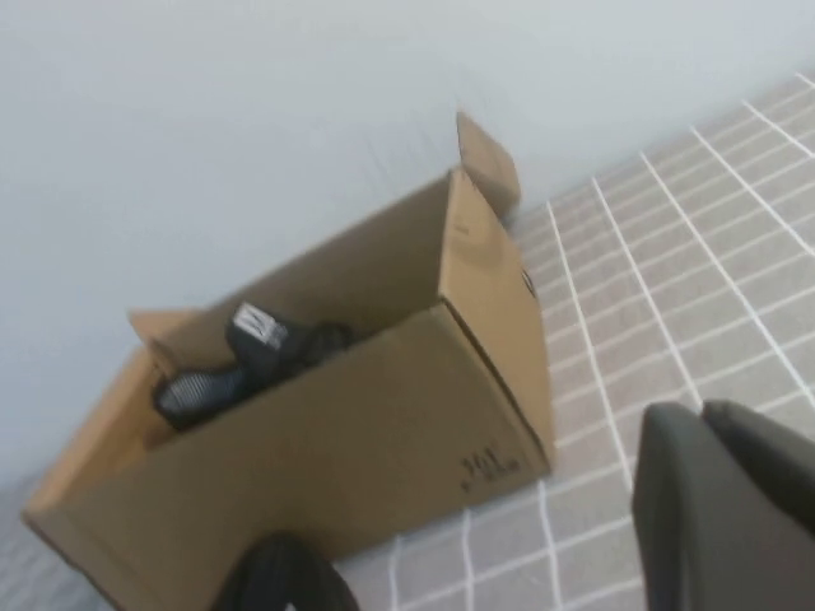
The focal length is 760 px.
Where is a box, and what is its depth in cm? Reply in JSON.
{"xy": [383, 434], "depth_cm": 42.8}
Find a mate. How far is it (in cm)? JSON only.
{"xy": [243, 363], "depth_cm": 58.0}
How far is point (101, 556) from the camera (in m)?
0.498
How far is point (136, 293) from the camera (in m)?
0.855
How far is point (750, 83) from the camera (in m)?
0.707
